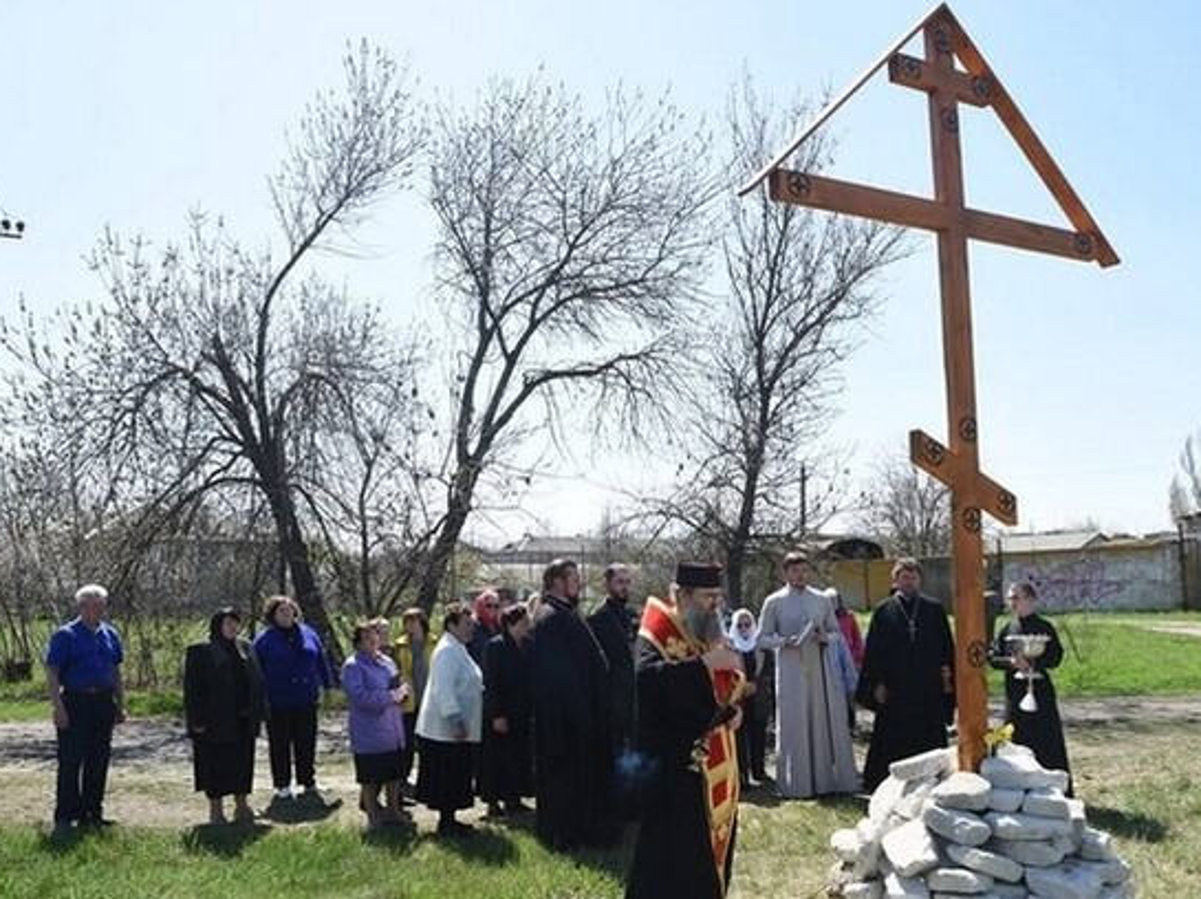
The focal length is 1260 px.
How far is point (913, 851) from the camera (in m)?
5.316
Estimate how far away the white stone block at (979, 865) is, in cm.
509.0
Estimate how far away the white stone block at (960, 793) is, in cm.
528.5
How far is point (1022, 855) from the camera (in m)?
5.188
